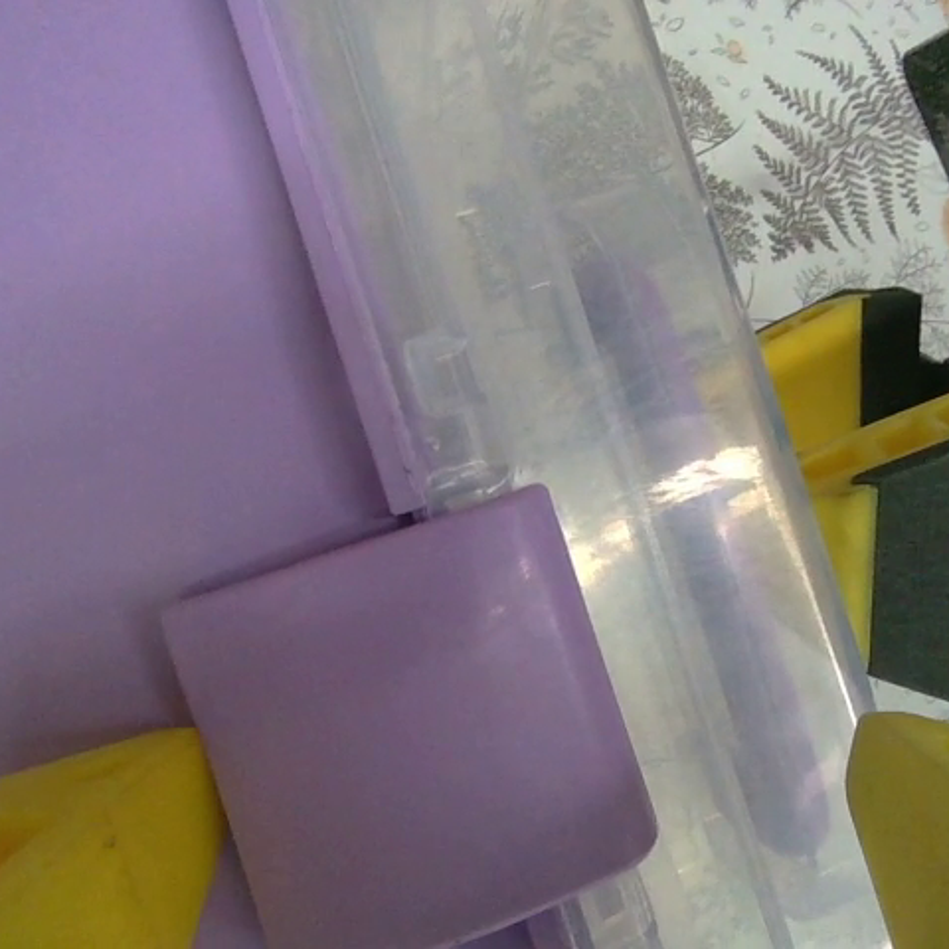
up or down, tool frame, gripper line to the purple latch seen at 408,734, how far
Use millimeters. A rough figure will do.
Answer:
up: 6 mm
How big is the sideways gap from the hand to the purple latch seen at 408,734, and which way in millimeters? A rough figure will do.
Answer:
left: 15 mm
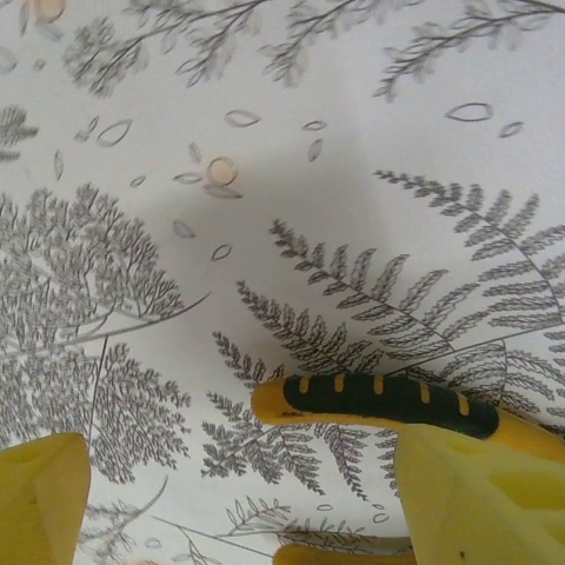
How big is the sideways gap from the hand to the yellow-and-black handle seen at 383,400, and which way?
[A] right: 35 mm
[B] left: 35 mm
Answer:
A
